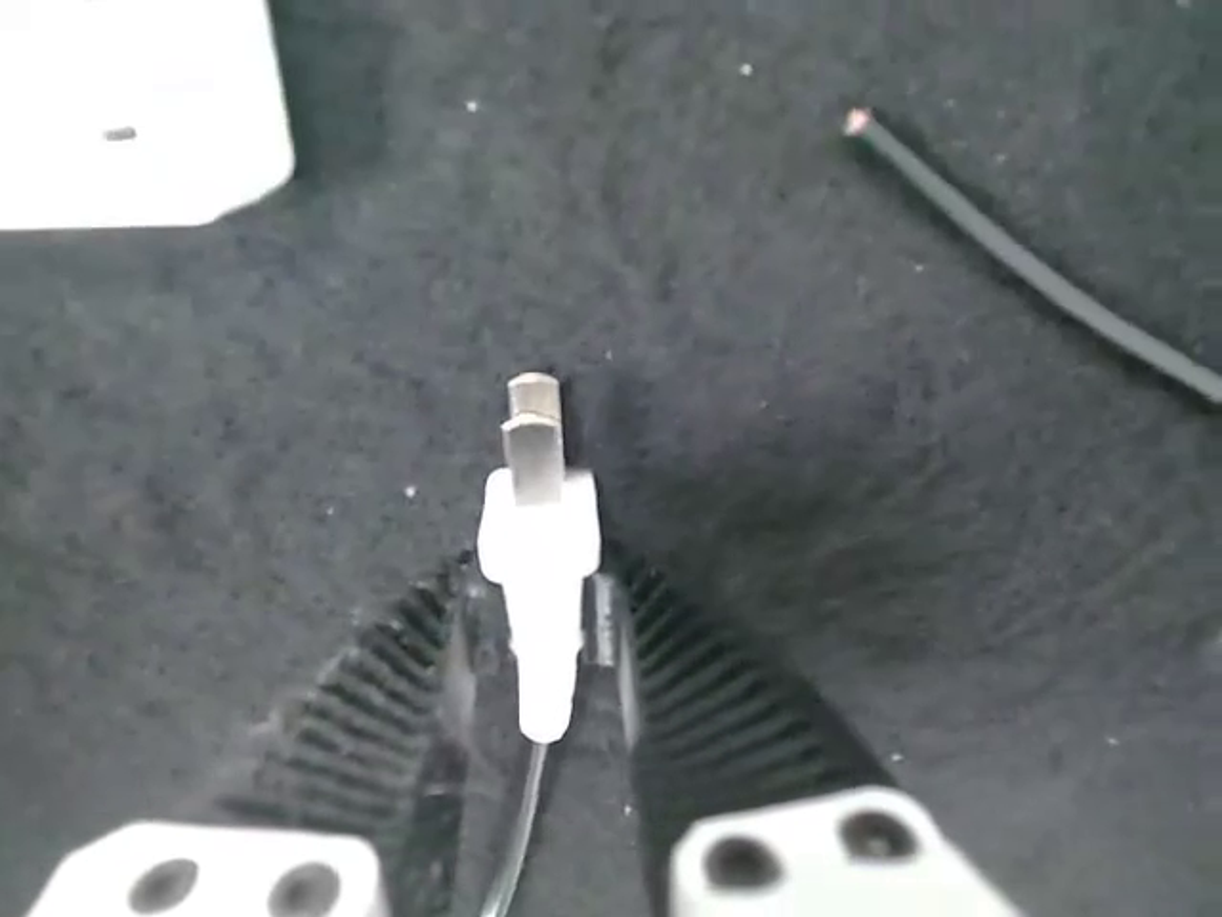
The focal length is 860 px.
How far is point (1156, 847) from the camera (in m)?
0.147
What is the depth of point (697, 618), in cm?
10.9
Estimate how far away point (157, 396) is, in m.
0.117
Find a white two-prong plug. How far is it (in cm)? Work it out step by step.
Pixel: (539, 516)
Edges: (478, 558), (598, 558)
Apparent size = 598 − 478 = 120 px
Real size ≈ 1.6 cm
Distance from the camera = focal length × real size ÷ apparent size = 860 × 1.6 ÷ 120 = 11.5 cm
